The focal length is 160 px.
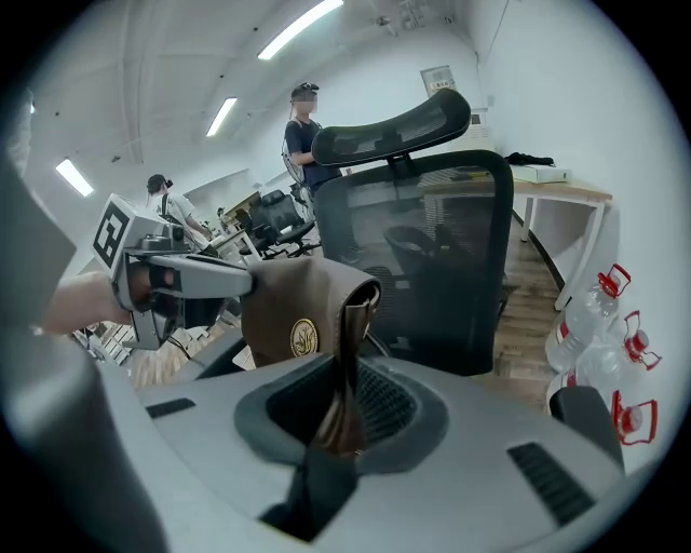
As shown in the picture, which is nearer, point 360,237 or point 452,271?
point 452,271

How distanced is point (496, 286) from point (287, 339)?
0.382m

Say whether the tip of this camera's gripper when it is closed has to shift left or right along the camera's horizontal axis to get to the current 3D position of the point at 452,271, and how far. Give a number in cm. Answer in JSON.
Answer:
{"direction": "right", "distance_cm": 23.9}

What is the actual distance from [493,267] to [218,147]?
5.772 meters

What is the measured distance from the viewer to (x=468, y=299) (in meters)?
0.298

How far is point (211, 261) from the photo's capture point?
0.165m

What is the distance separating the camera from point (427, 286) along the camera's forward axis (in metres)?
0.346

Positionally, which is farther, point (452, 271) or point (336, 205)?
point (336, 205)

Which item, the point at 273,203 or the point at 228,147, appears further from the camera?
the point at 228,147

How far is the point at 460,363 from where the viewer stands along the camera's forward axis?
32.7cm

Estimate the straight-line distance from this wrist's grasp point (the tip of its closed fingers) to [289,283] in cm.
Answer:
6.7

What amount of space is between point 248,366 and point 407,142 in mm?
1499

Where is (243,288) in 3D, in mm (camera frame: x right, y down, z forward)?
(-101, 14, 143)

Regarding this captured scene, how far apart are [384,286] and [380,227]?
151mm

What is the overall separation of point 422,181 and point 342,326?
406 mm

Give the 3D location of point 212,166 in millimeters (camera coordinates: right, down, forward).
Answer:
(-3577, -2871, 3085)

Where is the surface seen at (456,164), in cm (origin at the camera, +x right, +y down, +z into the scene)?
(25.7, -25.9, 29.5)

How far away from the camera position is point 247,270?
155 mm

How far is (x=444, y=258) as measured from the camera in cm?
32.9

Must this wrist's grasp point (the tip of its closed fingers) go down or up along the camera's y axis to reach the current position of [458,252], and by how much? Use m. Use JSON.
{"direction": "up", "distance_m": 0.102}

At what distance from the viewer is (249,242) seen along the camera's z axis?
190.8cm

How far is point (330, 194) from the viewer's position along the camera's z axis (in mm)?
451

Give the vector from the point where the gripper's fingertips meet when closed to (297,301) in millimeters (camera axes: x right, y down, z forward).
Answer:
(-34, -30, 24)

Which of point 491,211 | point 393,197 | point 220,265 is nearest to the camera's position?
point 220,265

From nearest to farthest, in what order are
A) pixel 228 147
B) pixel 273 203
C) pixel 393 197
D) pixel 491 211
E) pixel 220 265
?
pixel 220 265, pixel 491 211, pixel 393 197, pixel 273 203, pixel 228 147

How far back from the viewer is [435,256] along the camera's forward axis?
1.111 ft

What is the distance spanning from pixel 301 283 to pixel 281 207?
2.512 m
